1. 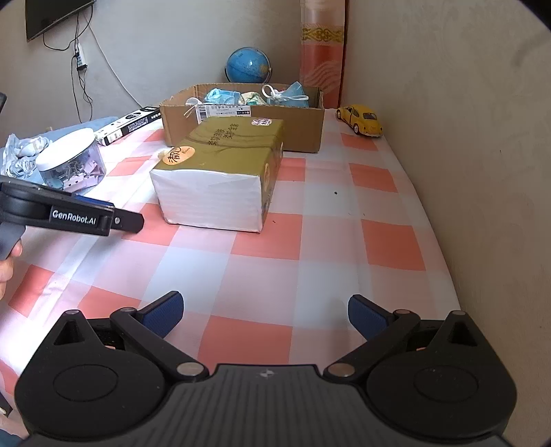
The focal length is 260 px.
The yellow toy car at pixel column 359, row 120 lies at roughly thirty-eight centimetres from the camera.
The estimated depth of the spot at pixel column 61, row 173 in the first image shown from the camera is twenty-five centimetres.
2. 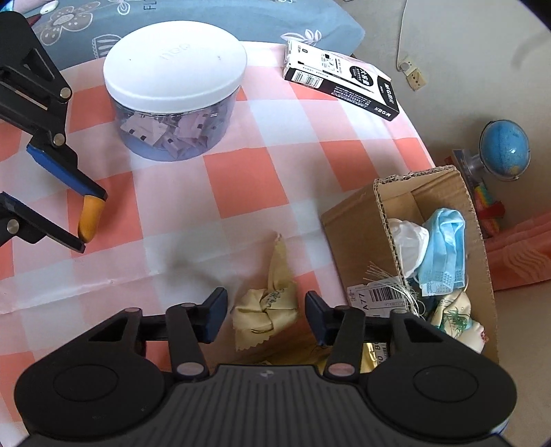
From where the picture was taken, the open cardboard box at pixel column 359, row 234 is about sixteen centimetres away.
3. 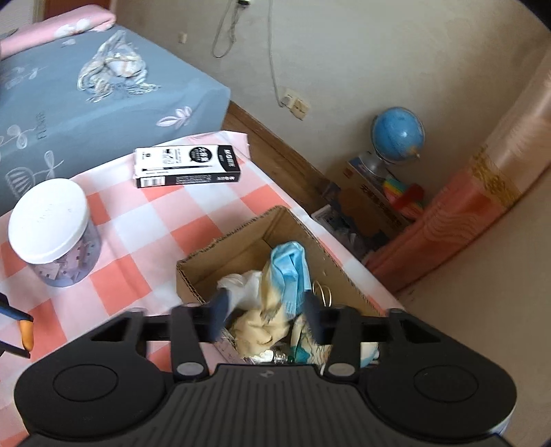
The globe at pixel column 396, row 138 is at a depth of seventy-five centimetres.
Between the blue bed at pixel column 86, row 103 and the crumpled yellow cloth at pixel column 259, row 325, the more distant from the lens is the blue bed.
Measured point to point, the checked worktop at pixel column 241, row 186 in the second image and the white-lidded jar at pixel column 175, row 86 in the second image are nine centimetres apart.
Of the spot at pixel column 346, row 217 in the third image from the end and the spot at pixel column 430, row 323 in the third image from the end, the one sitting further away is the spot at pixel column 346, row 217 in the third image from the end.
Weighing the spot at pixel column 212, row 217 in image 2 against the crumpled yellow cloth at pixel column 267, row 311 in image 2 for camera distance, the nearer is the crumpled yellow cloth at pixel column 267, row 311 in image 2.
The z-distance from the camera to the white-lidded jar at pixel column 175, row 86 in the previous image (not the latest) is twelve centimetres.
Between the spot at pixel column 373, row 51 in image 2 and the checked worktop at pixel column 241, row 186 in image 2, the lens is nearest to the checked worktop at pixel column 241, row 186 in image 2.
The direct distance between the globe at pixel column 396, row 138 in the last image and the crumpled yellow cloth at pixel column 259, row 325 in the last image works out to eighty-one centimetres.
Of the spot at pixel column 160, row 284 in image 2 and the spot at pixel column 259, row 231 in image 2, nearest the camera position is the spot at pixel column 160, row 284 in image 2.
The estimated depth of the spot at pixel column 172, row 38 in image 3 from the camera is one hundred forty-five centimetres.
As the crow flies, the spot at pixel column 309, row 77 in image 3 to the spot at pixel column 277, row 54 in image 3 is twenty-two centimetres.
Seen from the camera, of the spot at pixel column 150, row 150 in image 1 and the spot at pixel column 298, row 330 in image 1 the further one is the spot at pixel column 150, row 150 in image 1.
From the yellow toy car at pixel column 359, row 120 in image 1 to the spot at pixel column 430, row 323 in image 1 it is thirty-nine centimetres.
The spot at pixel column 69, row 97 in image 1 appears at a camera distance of one hundred fifteen centimetres.
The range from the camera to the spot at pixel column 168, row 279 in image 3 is twenty-six centimetres.
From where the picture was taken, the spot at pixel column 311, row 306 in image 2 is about twelve centimetres away.
